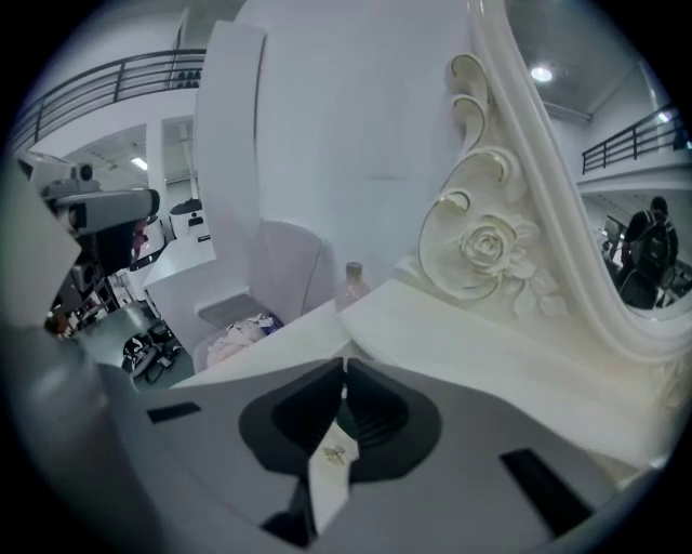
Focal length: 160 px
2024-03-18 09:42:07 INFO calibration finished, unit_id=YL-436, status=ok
What's the z-distance of the surface at (291,302) from the camera (inches)? Round it. Digits only. 19
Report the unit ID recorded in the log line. YL-436
I'm wondering how far the surface at (486,290) is from the small pink bottle near (351,284). (in inches) Round it. Digits only. 8
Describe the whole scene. A dark gripper reaches over a white surface next to an ornate, cream-framed mirror, with a small bottle standing near the back. To the left, a bright indoor space holds equipment, assorted items on the floor and a railed upper level. A person in dark clothing can be seen in the mirror.
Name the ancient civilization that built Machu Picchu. The Inca civilization built Machu Picchu.
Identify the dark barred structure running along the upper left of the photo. It is a metal railing along an upper level.
What is the distance between the camera and the small pink bottle near (351,284) (inches)? Round it. Digits only. 12
How far back from the lens is the surface at (297,275) (inches)? Round it. Digits only. 18
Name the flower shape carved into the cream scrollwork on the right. A rose
